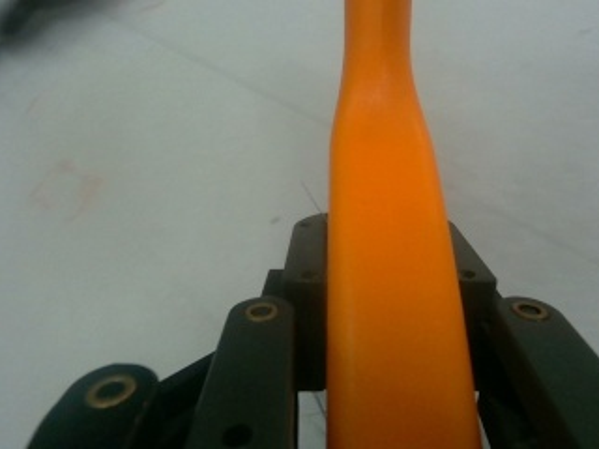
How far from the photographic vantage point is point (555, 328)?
0.064m

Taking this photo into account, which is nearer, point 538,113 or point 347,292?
point 347,292

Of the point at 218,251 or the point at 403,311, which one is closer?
the point at 403,311

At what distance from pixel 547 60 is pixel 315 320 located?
0.143 metres

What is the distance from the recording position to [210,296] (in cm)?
16.2

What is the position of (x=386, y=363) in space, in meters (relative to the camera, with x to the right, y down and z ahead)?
(0.014, 0.023, 0.066)

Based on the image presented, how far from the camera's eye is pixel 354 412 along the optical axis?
0.064 metres

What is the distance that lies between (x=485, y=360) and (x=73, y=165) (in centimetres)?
23.4

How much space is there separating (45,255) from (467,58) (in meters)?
0.217

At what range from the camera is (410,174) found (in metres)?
0.083

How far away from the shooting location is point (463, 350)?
67mm

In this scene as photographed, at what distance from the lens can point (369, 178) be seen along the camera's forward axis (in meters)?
0.084

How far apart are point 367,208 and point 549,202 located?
0.271ft

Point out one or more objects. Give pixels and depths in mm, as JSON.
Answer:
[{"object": "orange handle", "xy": [392, 232], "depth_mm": 78}]

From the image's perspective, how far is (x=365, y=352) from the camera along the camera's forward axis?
0.067m

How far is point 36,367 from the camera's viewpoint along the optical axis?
0.594 ft

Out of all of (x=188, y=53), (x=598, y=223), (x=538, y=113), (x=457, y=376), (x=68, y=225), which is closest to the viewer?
(x=457, y=376)

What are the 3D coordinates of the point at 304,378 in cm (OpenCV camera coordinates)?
(0.1, 3.0, 7.9)
